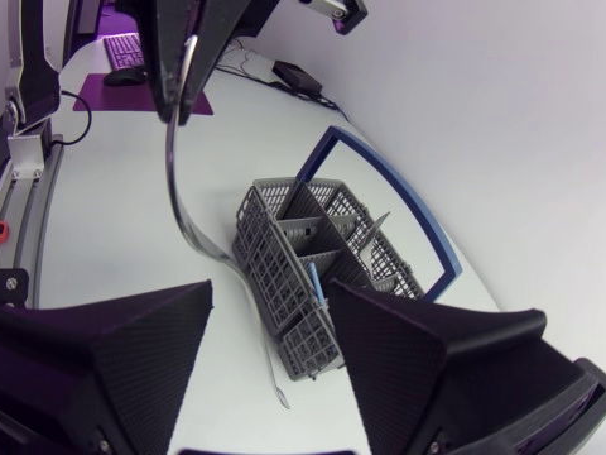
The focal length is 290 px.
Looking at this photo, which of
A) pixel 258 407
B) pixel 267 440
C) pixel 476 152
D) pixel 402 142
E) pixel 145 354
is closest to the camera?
pixel 145 354

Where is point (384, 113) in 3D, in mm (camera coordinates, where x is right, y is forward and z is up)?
(282, 888, 379)

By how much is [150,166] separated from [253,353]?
13.76 inches

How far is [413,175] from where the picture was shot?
829 mm

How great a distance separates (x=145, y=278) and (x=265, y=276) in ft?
0.486

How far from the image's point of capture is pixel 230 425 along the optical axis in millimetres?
238

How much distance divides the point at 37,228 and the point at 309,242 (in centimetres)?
35.1

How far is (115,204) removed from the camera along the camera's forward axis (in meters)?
0.354

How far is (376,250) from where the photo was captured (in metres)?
0.377

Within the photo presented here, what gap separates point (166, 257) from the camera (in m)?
0.340

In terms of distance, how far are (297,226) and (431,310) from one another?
273 mm

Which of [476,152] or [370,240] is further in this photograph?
[476,152]

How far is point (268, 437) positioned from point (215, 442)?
5.7 centimetres

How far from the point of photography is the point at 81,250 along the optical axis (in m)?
0.282

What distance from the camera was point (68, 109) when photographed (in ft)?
1.424

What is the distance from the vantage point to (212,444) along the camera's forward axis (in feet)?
0.707

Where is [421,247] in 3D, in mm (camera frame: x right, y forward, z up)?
(273, 624, -47)

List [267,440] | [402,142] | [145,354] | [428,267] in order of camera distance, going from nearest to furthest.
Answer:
[145,354] → [267,440] → [428,267] → [402,142]

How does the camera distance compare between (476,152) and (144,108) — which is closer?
(144,108)

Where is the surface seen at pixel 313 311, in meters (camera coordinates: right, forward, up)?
(0.010, 0.247, -0.074)

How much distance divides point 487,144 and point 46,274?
0.920m

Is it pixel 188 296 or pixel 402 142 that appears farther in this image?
pixel 402 142

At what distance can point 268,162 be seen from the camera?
23.27 inches
